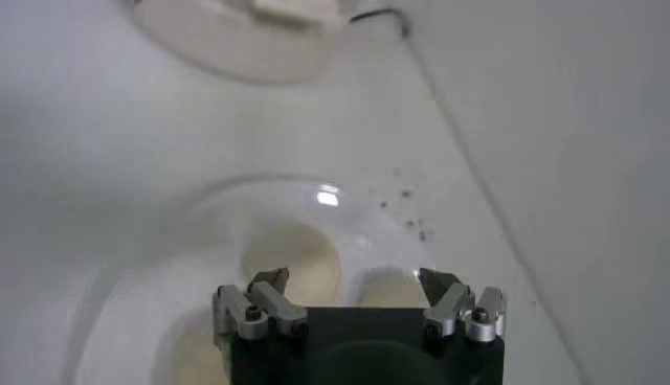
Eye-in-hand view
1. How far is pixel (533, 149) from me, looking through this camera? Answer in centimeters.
43.6cm
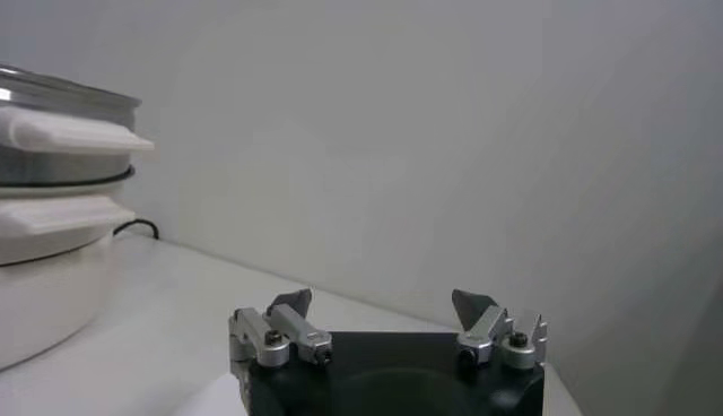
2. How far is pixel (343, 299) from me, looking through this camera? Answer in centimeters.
55.7cm
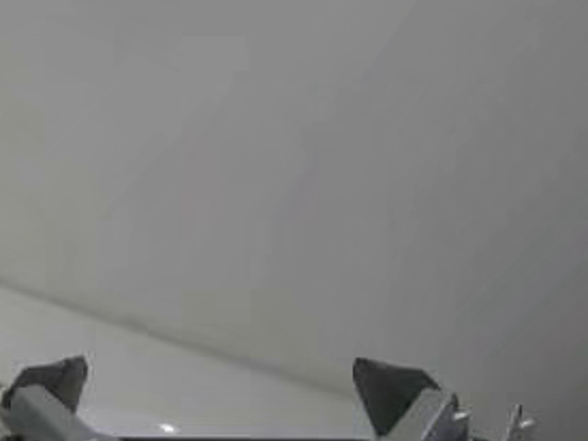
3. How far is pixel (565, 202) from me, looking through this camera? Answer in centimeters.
52.5cm
